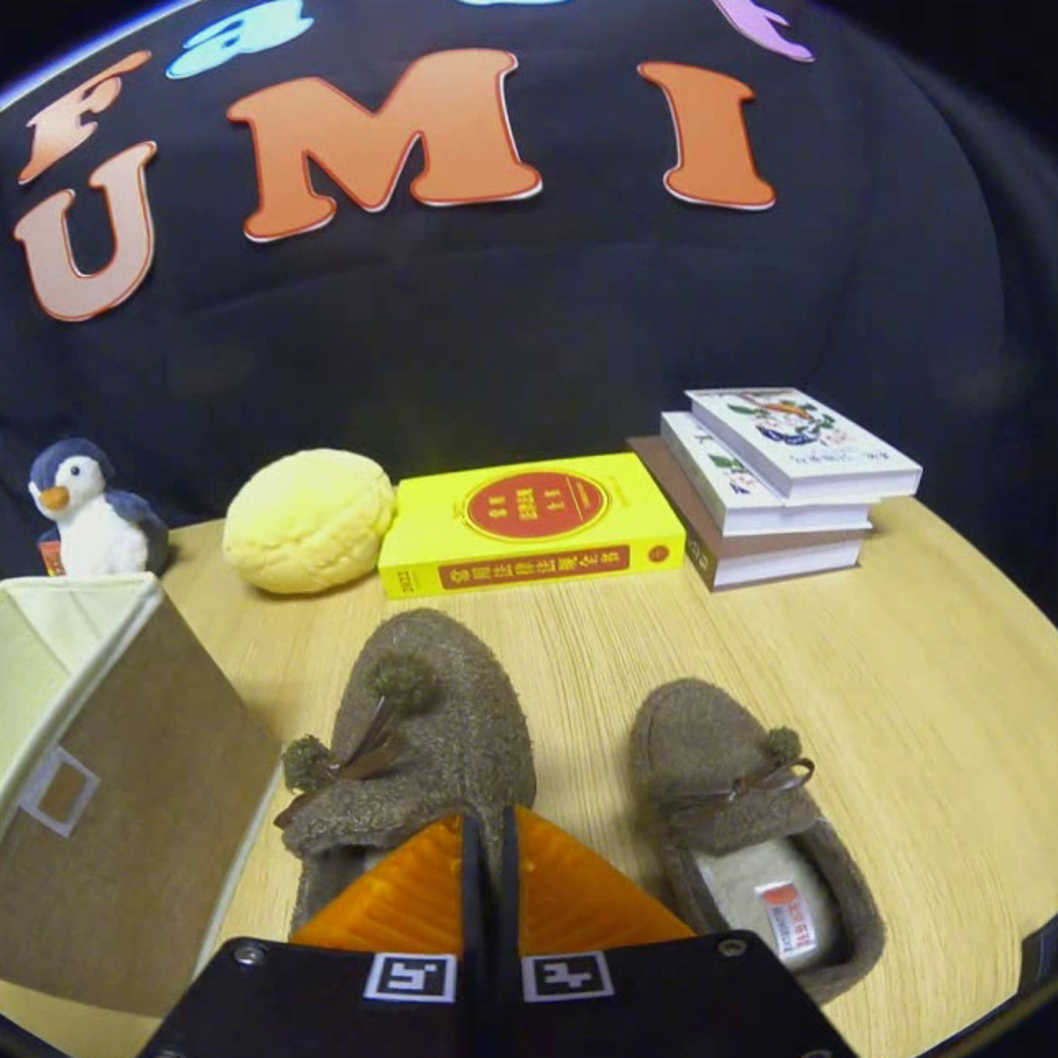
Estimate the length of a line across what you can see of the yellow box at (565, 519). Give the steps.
Physical size ~ 26.6 cm
Opposite edges: (384, 540), (670, 508)
Apparent size = sqrt((670 - 384)**2 + (540 - 508)**2) = 288 px
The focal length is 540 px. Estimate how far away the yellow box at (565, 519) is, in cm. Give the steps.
Depth = focal length * physical size / apparent size = 540 * 26.6 / 288 = 49.9 cm
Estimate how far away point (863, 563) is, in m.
0.429
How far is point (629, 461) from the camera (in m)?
0.563
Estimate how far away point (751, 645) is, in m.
0.371
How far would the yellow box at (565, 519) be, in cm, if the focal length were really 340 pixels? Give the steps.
Depth = focal length * physical size / apparent size = 340 * 26.6 / 288 = 31.4 cm
